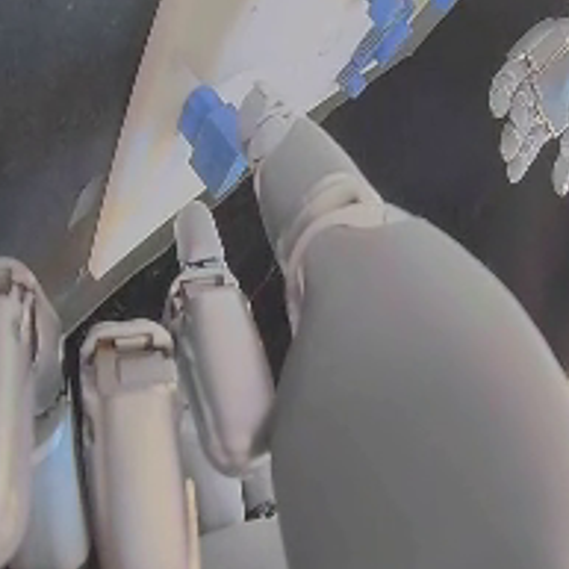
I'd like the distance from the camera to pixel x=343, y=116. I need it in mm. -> Around 1032 mm
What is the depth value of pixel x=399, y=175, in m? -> Around 1.073 m
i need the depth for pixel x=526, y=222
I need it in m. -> Around 1.045 m
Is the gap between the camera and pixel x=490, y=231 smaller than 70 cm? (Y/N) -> N
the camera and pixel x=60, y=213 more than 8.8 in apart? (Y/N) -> N
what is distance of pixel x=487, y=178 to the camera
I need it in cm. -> Around 102.9 cm
